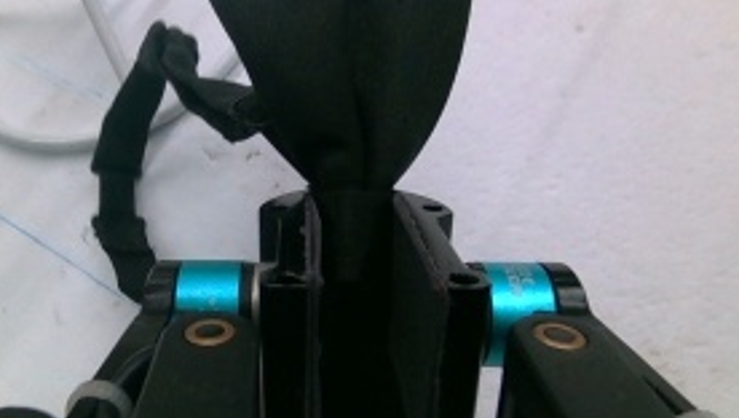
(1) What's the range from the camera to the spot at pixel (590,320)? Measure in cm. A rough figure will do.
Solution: Close to 8 cm.
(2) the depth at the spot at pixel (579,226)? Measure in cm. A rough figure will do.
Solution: The depth is 17 cm.
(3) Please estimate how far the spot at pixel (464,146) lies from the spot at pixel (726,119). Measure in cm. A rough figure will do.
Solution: ~7 cm
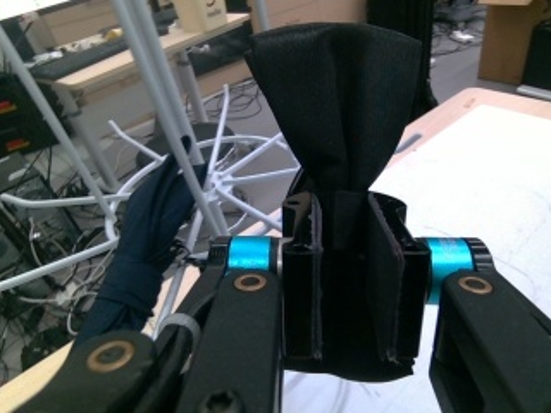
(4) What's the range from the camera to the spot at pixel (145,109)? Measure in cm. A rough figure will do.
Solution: Close to 180 cm.
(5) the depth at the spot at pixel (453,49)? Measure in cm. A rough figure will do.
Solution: The depth is 259 cm.
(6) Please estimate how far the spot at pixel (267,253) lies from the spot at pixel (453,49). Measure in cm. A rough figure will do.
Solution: ~304 cm
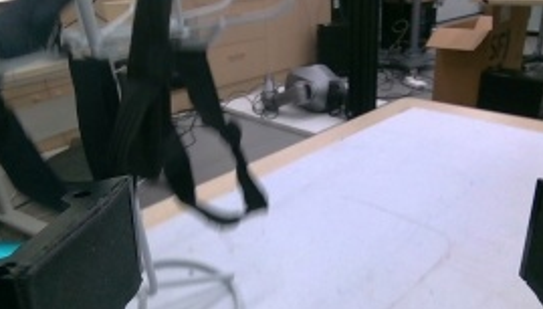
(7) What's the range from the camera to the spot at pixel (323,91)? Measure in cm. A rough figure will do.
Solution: Close to 256 cm.
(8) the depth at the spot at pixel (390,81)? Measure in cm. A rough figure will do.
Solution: The depth is 328 cm.
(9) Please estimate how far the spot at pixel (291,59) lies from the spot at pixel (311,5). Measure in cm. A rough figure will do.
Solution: ~45 cm
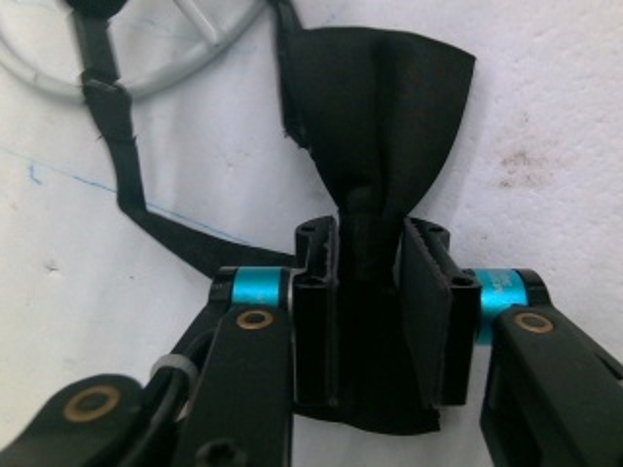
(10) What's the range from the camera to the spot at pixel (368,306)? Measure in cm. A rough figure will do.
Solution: Close to 9 cm.
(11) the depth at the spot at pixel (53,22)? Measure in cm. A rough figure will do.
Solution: The depth is 15 cm.
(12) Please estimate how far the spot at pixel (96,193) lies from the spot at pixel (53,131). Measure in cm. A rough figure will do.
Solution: ~3 cm
